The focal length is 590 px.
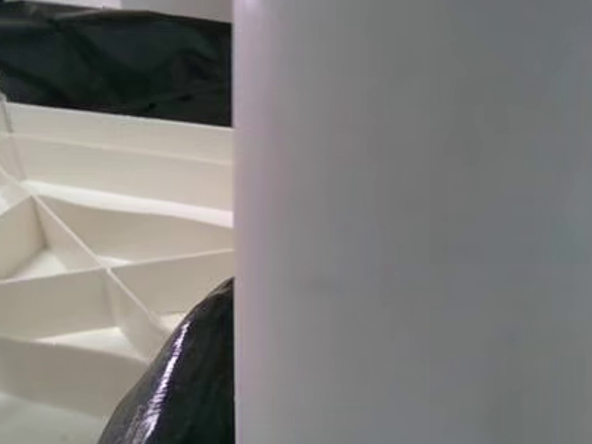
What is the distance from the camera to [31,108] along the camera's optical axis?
433 millimetres

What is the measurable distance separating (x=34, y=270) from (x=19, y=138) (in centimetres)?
14.6

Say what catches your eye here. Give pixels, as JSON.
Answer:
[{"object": "leg", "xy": [483, 256]}, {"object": "ribbed underside", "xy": [44, 269]}]

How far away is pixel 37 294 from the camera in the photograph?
0.25m

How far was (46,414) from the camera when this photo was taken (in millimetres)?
221

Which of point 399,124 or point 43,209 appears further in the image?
point 43,209

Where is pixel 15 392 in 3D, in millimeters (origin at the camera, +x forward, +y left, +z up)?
(228, 105, -64)

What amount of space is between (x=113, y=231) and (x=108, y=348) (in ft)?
0.29

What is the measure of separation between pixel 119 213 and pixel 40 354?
0.12 metres

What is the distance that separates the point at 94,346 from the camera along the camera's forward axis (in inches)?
9.94

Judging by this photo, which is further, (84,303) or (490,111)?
(84,303)

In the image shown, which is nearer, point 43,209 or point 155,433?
point 155,433

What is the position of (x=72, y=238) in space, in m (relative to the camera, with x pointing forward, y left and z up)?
(0.305, 0.112, -0.009)

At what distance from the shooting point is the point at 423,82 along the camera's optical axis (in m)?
0.04

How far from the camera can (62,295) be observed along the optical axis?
256mm

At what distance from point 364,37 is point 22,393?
0.740 ft

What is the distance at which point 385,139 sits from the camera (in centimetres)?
4.7

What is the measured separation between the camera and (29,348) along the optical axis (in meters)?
0.22
